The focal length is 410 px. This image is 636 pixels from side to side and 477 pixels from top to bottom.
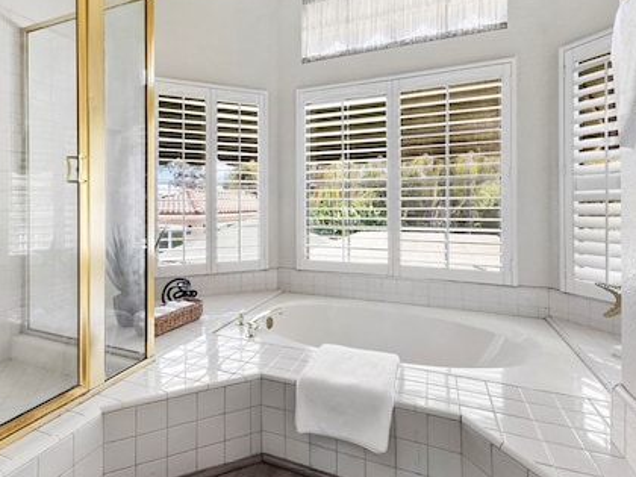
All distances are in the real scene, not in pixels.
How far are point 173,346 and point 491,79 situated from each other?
238cm

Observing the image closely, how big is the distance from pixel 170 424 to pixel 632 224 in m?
1.66

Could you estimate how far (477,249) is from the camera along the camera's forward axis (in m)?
2.61

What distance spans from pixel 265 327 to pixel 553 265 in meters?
1.74

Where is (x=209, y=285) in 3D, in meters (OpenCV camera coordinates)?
(-0.79, 0.33, 2.93)

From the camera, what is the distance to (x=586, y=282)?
230 cm

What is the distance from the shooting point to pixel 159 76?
265cm

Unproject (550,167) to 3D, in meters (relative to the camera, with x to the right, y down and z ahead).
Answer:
(1.34, -0.42, 2.43)

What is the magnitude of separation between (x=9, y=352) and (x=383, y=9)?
292cm

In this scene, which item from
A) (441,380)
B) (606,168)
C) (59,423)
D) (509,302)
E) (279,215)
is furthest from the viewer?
(279,215)

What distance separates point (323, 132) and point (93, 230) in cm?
182

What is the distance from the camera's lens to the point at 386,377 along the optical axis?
1.64 metres

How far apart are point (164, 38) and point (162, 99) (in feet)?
1.43

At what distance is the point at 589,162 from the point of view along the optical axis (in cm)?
221

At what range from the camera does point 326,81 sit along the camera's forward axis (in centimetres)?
290

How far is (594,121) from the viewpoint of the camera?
2.19 m

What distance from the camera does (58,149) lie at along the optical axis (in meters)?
1.56

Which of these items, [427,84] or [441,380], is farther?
[427,84]

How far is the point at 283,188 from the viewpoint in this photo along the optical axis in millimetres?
3091

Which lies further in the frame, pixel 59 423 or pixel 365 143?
pixel 365 143

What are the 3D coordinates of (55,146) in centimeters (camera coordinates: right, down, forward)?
(-108, -38, 157)

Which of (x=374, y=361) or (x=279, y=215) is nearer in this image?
(x=374, y=361)

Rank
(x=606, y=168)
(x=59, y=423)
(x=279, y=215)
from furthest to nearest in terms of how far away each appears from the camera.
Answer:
(x=279, y=215), (x=606, y=168), (x=59, y=423)
